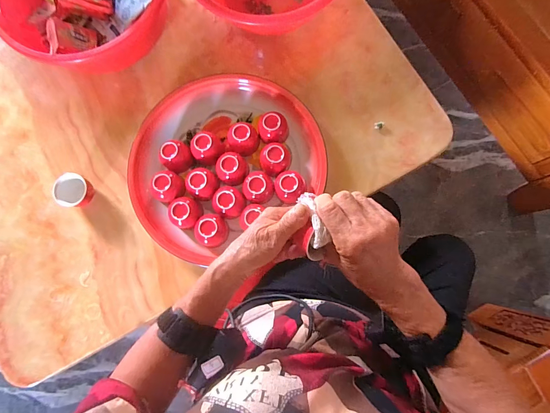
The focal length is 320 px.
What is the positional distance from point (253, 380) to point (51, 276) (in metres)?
0.492

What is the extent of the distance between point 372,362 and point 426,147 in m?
0.381

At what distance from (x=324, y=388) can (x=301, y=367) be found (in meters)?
0.027

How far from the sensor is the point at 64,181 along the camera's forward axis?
555 millimetres

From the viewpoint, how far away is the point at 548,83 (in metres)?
0.779

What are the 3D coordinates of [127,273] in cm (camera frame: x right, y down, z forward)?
(-25.7, 11.7, 55.8)

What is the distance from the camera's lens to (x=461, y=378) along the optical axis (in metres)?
0.310

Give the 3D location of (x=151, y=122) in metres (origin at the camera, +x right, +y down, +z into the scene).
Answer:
(-0.221, -0.151, 0.574)

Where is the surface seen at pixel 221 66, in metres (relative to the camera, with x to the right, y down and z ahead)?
(-0.105, -0.276, 0.623)

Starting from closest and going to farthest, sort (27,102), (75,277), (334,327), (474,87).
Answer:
(334,327), (75,277), (27,102), (474,87)

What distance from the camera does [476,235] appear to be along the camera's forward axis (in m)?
1.109

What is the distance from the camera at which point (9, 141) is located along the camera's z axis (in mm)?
605

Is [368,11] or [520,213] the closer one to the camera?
[368,11]

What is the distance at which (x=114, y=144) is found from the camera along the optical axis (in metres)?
0.600

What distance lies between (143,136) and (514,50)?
37.78 inches

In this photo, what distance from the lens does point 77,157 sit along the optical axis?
0.598m

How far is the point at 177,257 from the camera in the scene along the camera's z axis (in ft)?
1.816

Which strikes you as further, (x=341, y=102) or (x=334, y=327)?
(x=341, y=102)

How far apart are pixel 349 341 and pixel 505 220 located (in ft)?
3.362

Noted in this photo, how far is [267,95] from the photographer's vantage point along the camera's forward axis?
57.8 centimetres

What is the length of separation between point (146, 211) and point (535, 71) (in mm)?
993

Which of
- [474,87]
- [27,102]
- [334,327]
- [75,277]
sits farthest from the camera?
[474,87]
